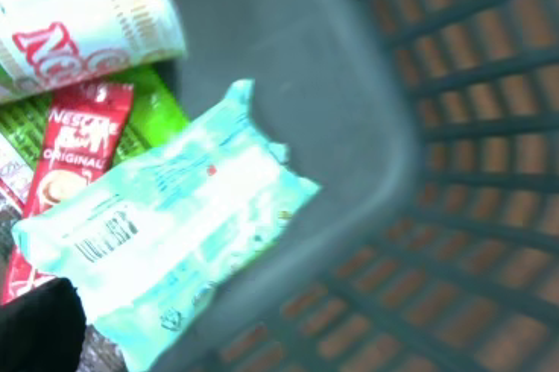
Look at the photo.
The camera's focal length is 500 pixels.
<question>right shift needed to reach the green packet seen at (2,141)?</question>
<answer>Nope</answer>
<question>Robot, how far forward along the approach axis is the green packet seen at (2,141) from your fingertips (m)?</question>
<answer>0.123 meters</answer>
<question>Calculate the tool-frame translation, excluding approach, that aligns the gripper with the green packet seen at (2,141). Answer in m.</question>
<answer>0.145 meters to the left, then 0.029 meters down</answer>
